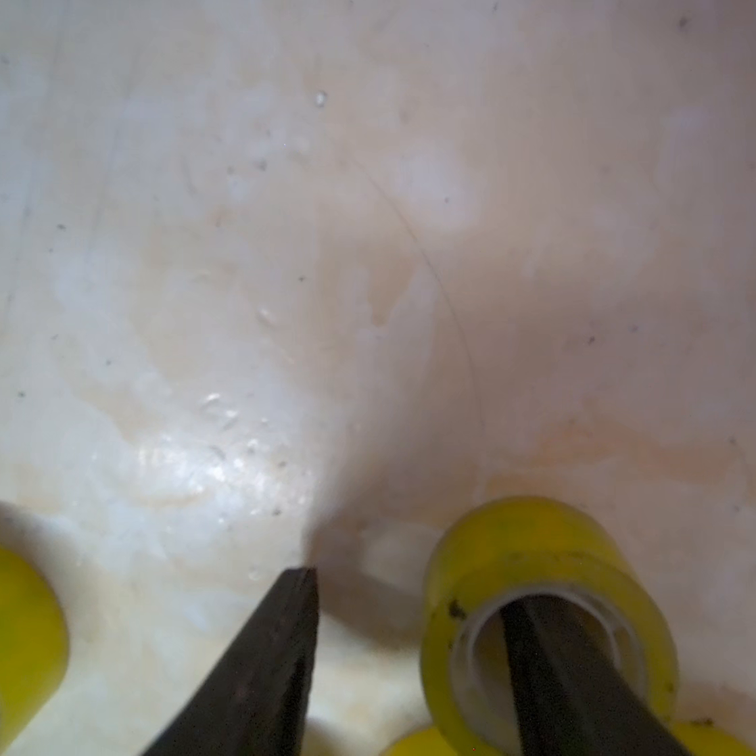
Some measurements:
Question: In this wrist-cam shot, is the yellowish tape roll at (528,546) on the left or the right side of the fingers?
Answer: I'd say right.

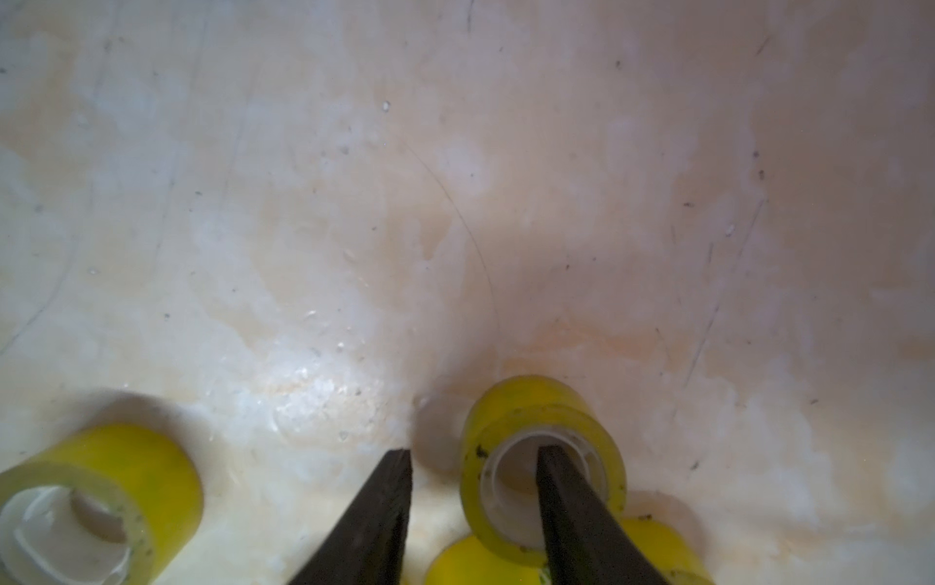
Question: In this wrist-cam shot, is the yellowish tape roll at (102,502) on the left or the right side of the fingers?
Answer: I'd say left.

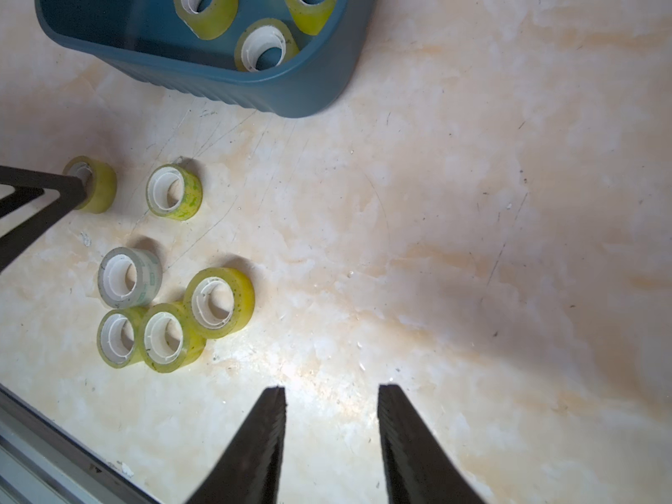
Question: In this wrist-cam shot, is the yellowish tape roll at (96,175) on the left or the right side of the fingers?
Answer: I'd say left.

